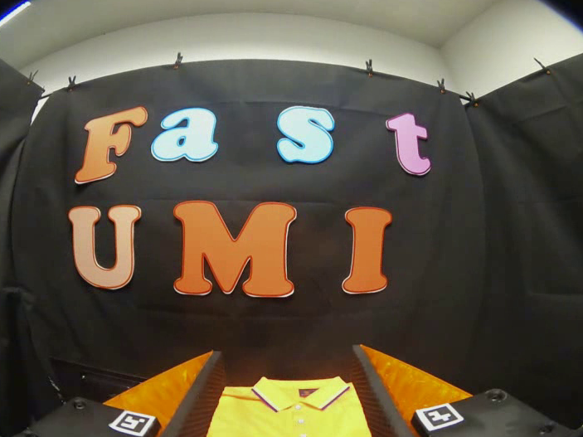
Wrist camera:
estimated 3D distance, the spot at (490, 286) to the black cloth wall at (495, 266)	100 mm.
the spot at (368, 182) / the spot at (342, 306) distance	487 mm.
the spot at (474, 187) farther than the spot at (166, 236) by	205 mm.
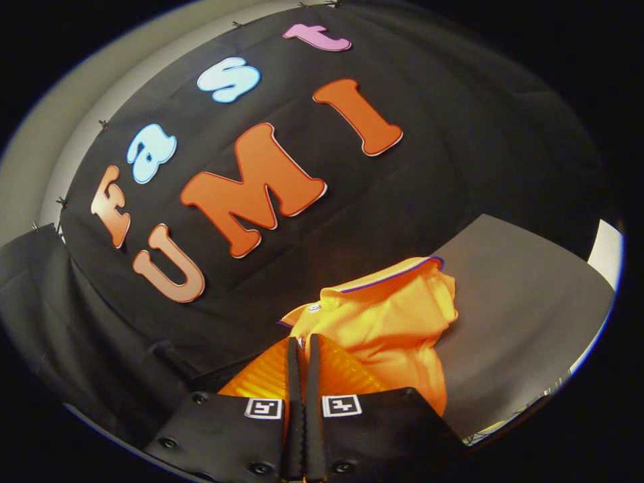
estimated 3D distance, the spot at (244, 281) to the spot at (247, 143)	515 mm.
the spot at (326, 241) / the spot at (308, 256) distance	79 mm.
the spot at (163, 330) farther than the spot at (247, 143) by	158 mm.
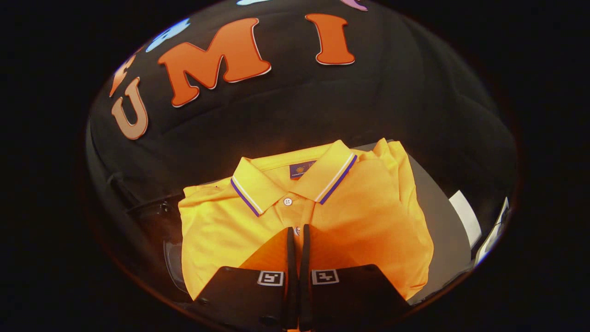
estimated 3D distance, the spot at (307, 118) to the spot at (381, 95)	396 mm.
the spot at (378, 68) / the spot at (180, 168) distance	1084 mm.
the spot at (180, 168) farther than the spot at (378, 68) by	140 mm.
